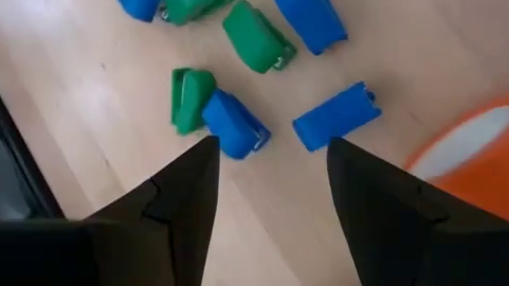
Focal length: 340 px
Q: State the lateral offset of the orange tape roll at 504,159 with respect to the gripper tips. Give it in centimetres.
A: right: 6.0
